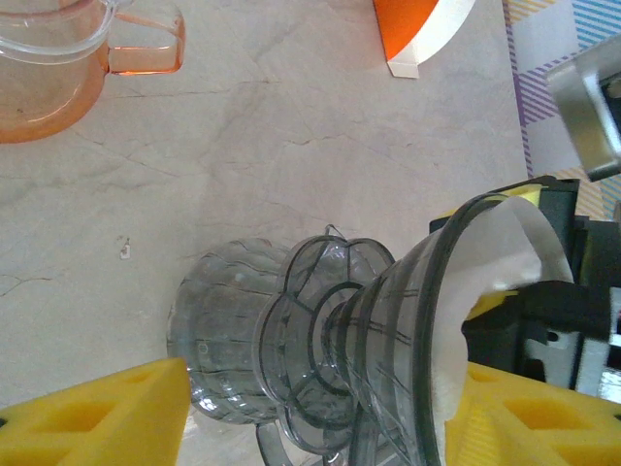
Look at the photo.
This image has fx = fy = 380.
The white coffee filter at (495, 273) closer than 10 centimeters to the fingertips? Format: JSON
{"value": true}
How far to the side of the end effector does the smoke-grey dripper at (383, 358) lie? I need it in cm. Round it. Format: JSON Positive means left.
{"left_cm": -2}
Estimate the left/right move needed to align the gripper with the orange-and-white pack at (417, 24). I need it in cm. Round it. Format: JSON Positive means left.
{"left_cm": -10}
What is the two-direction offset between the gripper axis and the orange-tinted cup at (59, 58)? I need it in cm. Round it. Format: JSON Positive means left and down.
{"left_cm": 8, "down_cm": -7}
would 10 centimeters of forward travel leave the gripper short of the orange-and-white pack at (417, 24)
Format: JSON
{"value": true}
